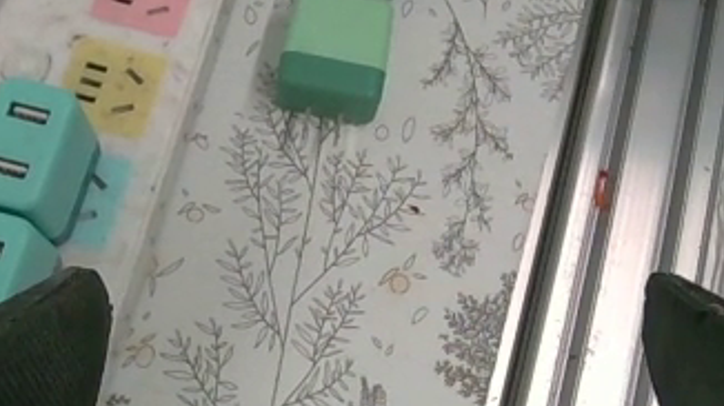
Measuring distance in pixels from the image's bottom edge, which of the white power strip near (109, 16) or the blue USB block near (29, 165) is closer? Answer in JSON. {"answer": "the blue USB block"}
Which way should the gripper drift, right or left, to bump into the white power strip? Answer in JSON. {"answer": "left"}
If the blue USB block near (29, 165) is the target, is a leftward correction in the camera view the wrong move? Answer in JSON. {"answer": "no"}
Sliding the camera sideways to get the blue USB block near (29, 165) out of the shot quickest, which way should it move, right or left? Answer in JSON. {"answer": "right"}
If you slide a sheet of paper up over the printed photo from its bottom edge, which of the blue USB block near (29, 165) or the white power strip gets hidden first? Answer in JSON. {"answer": "the blue USB block"}
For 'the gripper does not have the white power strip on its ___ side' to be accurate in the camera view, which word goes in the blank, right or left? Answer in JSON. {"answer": "right"}
